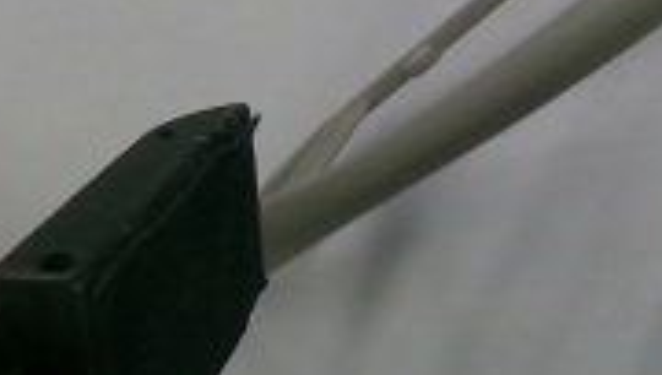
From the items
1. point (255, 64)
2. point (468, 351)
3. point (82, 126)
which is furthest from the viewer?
point (82, 126)

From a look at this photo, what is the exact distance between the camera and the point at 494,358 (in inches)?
8.03

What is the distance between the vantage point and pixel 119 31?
32.0 cm

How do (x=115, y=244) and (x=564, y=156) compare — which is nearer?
(x=115, y=244)

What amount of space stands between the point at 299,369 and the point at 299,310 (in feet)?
0.054

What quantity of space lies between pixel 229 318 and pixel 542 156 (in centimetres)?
14.5

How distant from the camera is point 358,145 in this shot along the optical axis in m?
0.246

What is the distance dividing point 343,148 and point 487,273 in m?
0.063

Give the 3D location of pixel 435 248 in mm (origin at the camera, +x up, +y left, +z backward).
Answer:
(-17, -30, -223)

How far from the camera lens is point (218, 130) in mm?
93

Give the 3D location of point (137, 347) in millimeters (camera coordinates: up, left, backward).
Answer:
(-14, 16, -76)

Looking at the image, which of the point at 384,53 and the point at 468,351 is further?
the point at 384,53

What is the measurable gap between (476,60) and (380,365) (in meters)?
0.092

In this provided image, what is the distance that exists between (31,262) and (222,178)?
23 mm

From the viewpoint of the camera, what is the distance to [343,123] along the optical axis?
0.825 ft

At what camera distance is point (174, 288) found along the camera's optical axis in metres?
0.081

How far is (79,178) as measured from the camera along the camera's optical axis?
0.300 meters

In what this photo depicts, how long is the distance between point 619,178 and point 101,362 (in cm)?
16.3

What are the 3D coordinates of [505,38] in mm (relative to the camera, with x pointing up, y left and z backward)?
(45, -53, -235)

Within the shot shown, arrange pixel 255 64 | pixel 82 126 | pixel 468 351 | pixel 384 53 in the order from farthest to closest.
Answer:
1. pixel 82 126
2. pixel 255 64
3. pixel 384 53
4. pixel 468 351

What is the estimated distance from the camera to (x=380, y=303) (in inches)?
8.88

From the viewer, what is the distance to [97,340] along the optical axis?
0.071 metres

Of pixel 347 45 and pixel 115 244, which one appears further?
pixel 347 45
